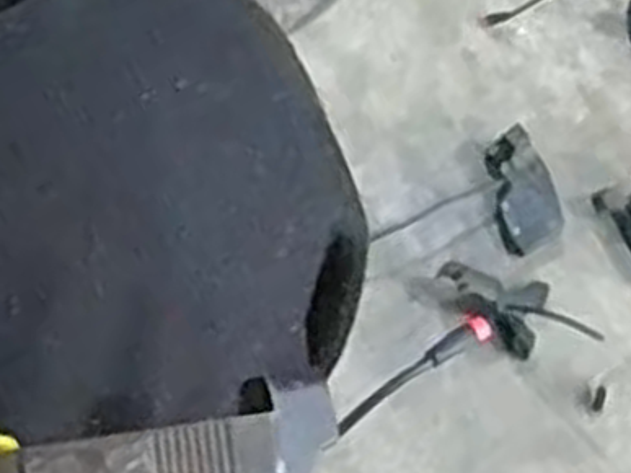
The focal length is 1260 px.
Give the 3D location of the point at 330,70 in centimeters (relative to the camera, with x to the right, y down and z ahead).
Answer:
(1.0, -11.6, 88.6)

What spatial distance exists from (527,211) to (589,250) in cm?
5.2

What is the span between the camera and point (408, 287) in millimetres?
845

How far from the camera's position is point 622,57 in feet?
2.900

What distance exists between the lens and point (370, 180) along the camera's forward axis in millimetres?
865

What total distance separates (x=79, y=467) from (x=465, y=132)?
0.678 m

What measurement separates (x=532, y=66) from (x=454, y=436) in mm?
273

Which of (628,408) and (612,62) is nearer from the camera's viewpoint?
(628,408)

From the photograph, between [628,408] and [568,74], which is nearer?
[628,408]

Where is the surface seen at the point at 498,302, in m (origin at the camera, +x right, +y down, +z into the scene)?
(0.115, 0.042, 0.796)

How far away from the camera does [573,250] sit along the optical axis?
0.844 m

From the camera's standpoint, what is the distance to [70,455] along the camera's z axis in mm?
227

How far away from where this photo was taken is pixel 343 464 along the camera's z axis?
2.599 ft

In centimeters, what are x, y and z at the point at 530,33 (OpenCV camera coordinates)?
(15.3, -14.4, 89.9)

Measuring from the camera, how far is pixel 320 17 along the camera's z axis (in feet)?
2.951

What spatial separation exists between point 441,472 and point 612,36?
0.334 metres

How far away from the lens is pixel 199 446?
8.92 inches

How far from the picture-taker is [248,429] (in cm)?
22.8

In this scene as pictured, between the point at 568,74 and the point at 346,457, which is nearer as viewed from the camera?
the point at 346,457

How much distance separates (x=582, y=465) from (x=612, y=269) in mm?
132

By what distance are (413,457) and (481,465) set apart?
43 mm
